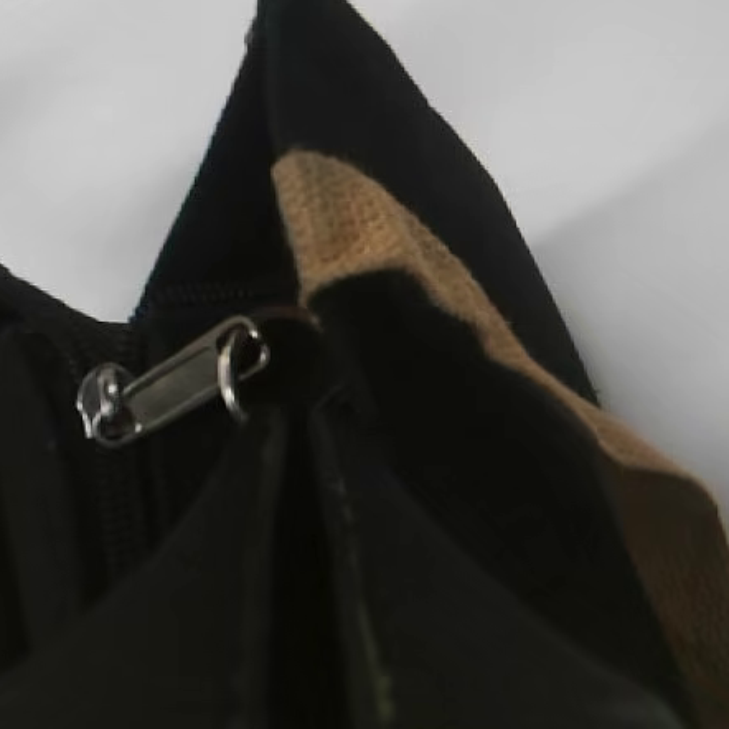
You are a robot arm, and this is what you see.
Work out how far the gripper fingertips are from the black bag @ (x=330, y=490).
The black bag @ (x=330, y=490) is 26 millimeters away.
